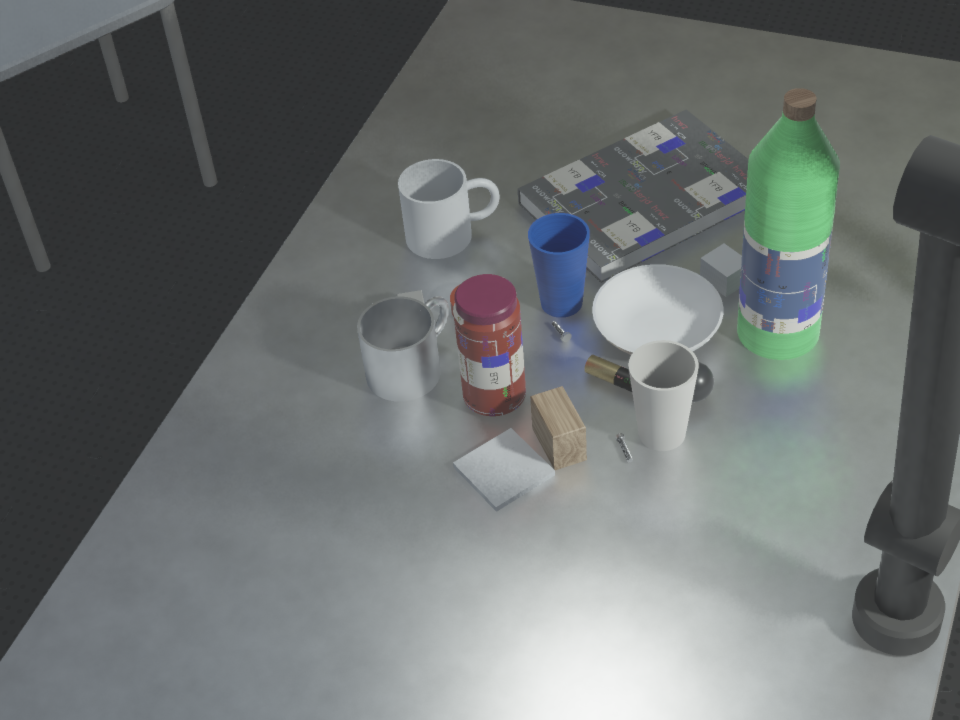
What is the distance between the camera and the block near x=722, y=269 (feet)? Reply in plain English.
From the viewpoint of this photo, the block near x=722, y=269 is 5.7 feet away.

The spot at x=140, y=134 is further than the bottle near x=787, y=233 by how much (feet)? Reply in plain English.
The difference in camera distance, the spot at x=140, y=134 minus the bottle near x=787, y=233, is 5.9 feet.

Out of the cup near x=662, y=405 and the spot at x=667, y=240, which is closer in? Reply in plain English.
Of the cup near x=662, y=405 and the spot at x=667, y=240, nearest the camera position is the cup near x=662, y=405.

Does the spot at x=157, y=502 or the spot at x=74, y=529 sit farther from the camera? Reply in plain English.
In terms of distance to the camera, between the spot at x=157, y=502 and the spot at x=74, y=529 the larger belongs to the spot at x=74, y=529.

depth from camera for the spot at x=153, y=581
(in feet) Reply in plain English.
The range from the camera to the spot at x=153, y=581 is 5.0 feet.

Need depth of the spot at x=595, y=322 from the camera. (in feet) Reply in plain English.
In this image, the depth of the spot at x=595, y=322 is roughly 5.6 feet.

